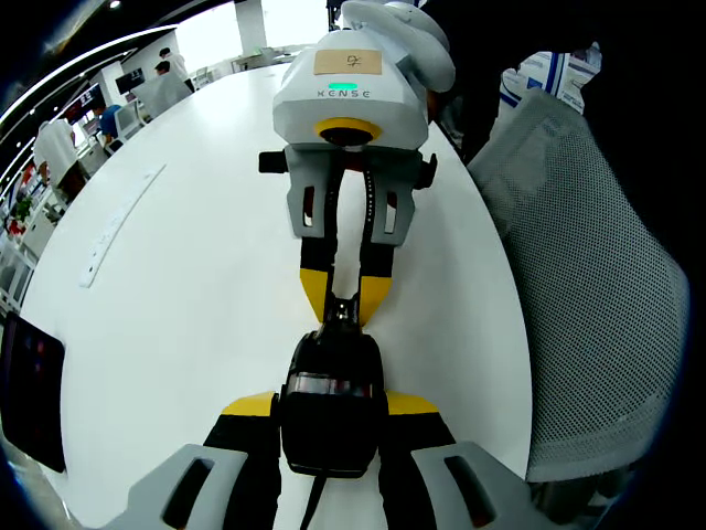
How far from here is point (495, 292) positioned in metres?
0.20

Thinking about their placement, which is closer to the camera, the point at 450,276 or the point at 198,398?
the point at 198,398

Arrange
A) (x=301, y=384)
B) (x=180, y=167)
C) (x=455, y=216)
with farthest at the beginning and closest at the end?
(x=180, y=167), (x=455, y=216), (x=301, y=384)

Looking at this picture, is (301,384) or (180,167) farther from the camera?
(180,167)

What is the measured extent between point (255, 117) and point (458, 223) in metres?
0.51

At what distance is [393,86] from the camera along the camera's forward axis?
61mm

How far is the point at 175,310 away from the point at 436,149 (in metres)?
0.43

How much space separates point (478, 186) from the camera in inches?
11.46

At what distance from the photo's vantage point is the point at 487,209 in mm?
250

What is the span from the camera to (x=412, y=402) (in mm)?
86

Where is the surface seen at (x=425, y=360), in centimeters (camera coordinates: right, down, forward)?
(6.8, 6.6, 17.0)

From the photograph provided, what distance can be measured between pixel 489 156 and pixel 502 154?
2.6 centimetres

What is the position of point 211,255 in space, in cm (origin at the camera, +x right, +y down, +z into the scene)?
(-14.4, -2.5, 23.3)

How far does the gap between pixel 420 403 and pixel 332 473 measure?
0.05m

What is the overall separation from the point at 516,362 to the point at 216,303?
0.951ft

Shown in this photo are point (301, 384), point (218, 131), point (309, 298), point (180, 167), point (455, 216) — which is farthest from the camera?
point (218, 131)

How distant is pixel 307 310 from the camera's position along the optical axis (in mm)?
197

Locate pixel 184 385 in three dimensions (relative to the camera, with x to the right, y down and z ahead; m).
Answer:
(-0.142, 0.099, 0.164)

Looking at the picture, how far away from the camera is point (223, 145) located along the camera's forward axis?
0.38 metres

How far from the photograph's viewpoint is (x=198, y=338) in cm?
18.7

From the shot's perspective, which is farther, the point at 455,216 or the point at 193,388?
the point at 455,216

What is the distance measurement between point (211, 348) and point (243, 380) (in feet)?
0.14

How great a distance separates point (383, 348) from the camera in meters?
0.18
